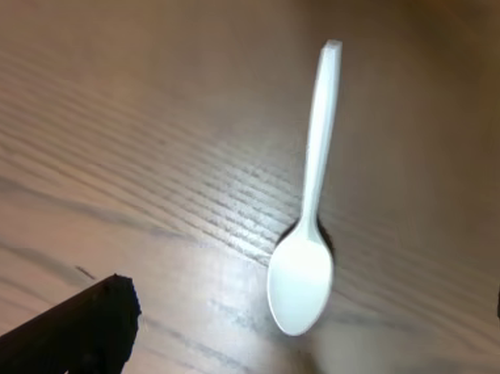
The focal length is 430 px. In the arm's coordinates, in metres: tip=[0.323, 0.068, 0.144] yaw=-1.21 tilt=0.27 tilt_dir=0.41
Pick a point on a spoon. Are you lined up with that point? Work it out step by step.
Spoon: at (301, 268)
Going straight down, the gripper lands at: (316, 158)
Offset right in the picture ≈ -0.009 m
Offset up in the picture ≈ -0.068 m
Picture right, in the arm's axes = (cos(yaw), sin(yaw)) = (cos(-1.21), sin(-1.21)) = (0.353, -0.936)
Picture up, in the arm's axes = (-sin(yaw), cos(yaw)) = (0.936, 0.353)
Move = offset right × picture right + offset up × picture up = -0.009 × (0.353, -0.936) + (-0.068) × (0.936, 0.353) = (-0.067, -0.016) m
New position = tip + move = (0.323, 0.068) + (-0.067, -0.016) = (0.256, 0.052) m
Distance to move = √((-0.067)² + (-0.016)²) = 0.069 m
Lined up (within 0.02 m)? 0.069 ≥ 0.02, so no
